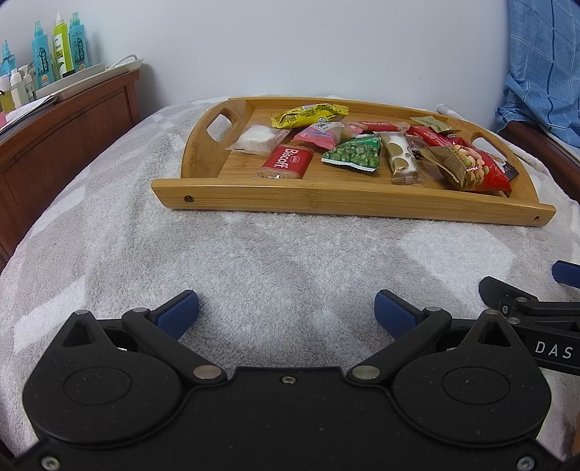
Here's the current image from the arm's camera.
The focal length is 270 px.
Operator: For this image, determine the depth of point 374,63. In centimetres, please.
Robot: 53.3 centimetres
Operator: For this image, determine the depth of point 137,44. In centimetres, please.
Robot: 49.0 centimetres
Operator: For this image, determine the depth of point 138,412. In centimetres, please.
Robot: 4.1 centimetres
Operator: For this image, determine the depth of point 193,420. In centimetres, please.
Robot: 4.3 centimetres
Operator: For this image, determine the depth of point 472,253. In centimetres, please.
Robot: 17.4 centimetres
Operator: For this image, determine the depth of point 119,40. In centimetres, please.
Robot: 47.3 centimetres
